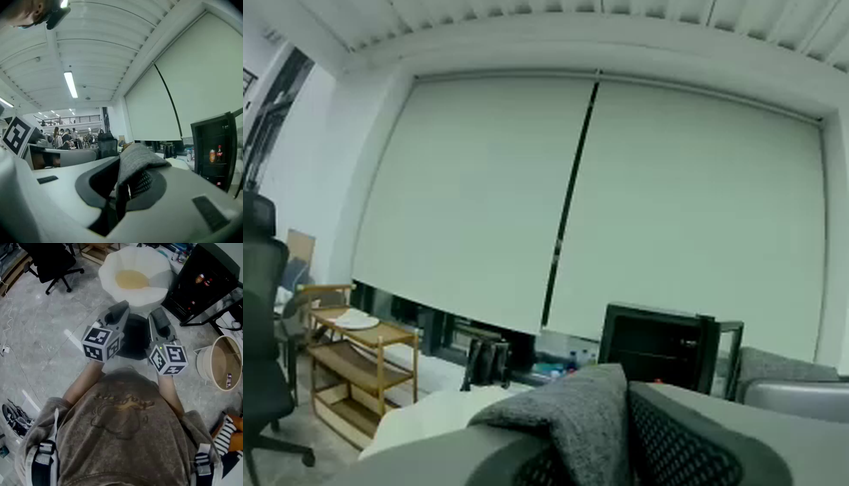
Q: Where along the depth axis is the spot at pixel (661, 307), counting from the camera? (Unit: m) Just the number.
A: 1.31
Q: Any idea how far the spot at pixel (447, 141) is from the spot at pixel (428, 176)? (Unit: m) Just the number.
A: 0.29
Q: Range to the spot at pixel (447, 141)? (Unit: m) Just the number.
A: 1.94
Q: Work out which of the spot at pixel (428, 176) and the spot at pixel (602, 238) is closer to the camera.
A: spot at pixel (602, 238)
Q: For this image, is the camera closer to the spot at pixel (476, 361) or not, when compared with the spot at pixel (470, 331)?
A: yes
